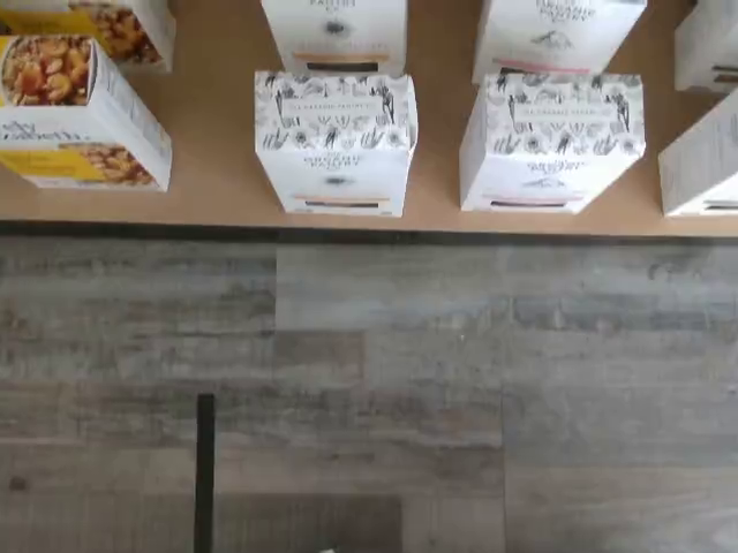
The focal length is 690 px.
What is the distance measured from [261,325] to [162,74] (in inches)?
11.14

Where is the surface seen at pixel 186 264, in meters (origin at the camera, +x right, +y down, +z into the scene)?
(-0.214, -0.028, 0.774)

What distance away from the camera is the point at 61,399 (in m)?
0.750

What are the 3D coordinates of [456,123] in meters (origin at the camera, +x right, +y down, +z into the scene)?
(0.080, -0.172, 0.722)

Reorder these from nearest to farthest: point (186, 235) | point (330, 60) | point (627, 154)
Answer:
point (627, 154) → point (330, 60) → point (186, 235)

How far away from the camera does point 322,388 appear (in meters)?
0.749

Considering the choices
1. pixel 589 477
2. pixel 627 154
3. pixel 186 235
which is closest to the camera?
pixel 627 154

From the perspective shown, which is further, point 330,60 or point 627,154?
point 330,60

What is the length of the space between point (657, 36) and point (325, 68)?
1.159 feet

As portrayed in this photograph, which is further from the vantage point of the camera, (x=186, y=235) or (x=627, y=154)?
(x=186, y=235)

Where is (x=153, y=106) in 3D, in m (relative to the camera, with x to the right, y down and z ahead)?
(-0.233, -0.189, 0.725)

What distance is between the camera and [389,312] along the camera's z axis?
0.763 meters

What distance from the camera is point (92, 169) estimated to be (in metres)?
0.641

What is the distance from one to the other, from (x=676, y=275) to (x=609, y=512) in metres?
0.264

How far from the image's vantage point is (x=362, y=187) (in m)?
0.613

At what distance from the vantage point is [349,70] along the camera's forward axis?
69.5 cm

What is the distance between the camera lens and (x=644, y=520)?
723 mm

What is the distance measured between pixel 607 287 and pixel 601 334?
53 mm

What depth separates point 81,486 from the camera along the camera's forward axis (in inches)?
28.95

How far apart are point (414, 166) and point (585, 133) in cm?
22.1

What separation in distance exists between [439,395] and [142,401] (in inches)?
12.56

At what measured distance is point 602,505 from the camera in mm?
726
